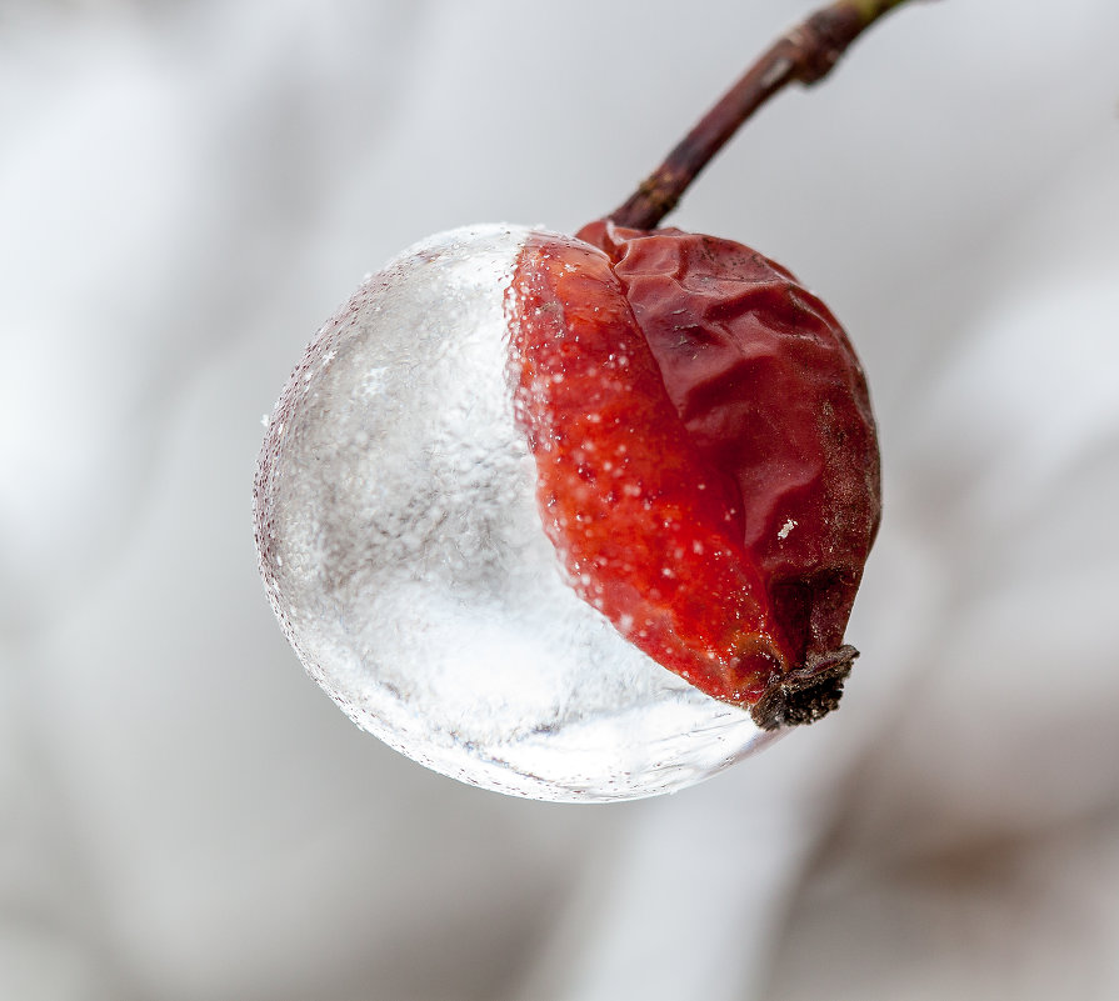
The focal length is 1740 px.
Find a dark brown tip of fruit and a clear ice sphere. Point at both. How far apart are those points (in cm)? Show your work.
Dark brown tip of fruit: at (805, 691), depth ≈ 5.2 cm
Clear ice sphere: at (454, 556), depth ≈ 5.0 cm
Difference across the image ≈ 1.1 cm
Depth difference = 5.2 - 5.0 = 0.2 cm
Straight-line distance = √(difference across the image² + depth difference²) = √(1.1² + 0.2²) = 1.1 cm
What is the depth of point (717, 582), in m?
0.05
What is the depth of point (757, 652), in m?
0.05
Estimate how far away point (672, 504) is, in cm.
5.0
